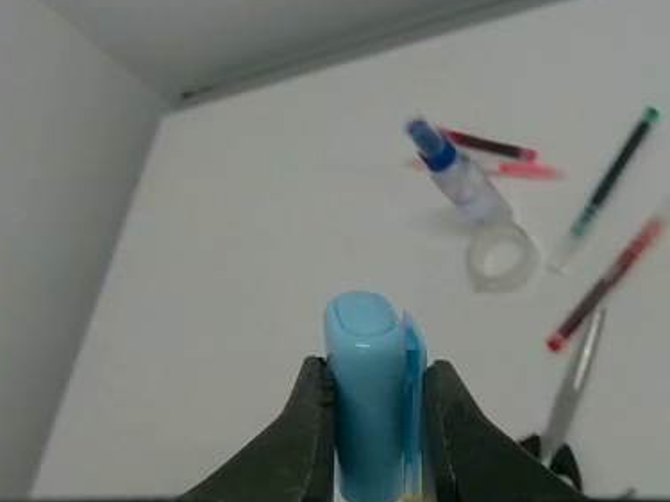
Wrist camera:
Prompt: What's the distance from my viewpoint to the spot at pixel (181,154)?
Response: About 33.4 inches from the camera.

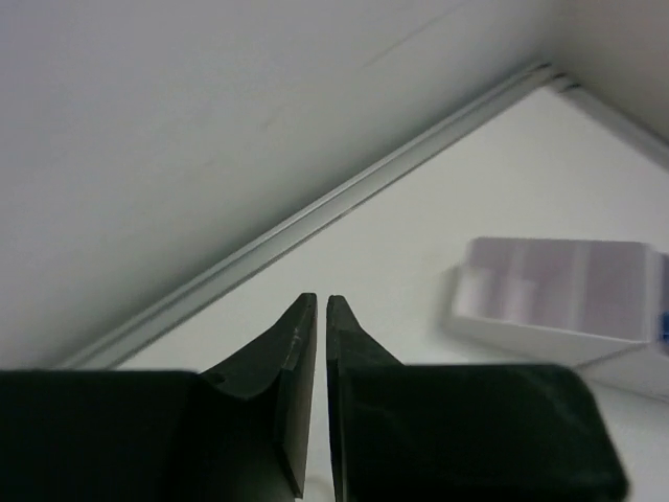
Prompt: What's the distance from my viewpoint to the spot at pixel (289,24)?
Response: About 14.6 inches from the camera.

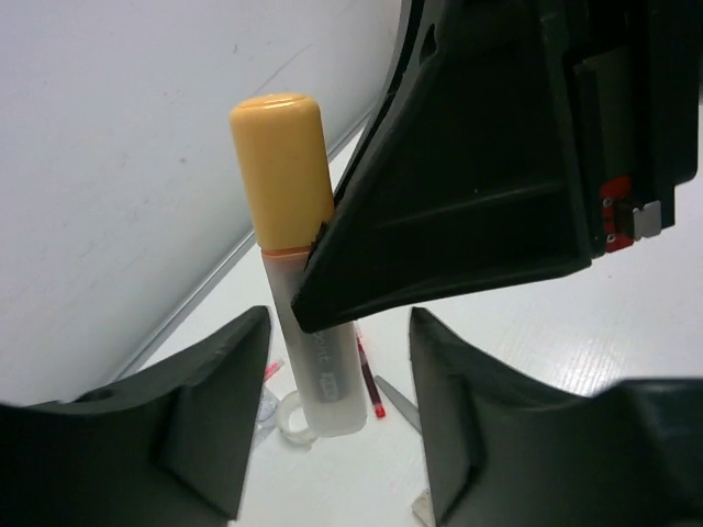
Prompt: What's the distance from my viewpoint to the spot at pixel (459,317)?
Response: About 18.1 inches from the camera.

